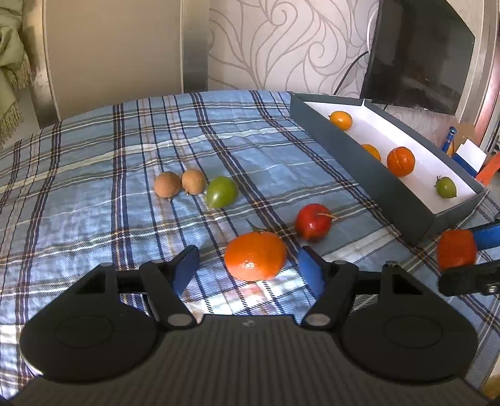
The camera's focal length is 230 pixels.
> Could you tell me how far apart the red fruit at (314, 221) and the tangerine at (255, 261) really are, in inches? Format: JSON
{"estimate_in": 2.4}
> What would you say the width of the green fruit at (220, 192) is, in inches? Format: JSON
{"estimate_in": 1.2}
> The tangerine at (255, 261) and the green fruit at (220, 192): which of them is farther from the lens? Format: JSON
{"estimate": "green fruit"}
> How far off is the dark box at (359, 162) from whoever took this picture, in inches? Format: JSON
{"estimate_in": 9.3}
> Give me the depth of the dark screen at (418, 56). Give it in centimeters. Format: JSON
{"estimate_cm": 54.6}
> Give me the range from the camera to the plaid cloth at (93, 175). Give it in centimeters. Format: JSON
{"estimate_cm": 22.6}
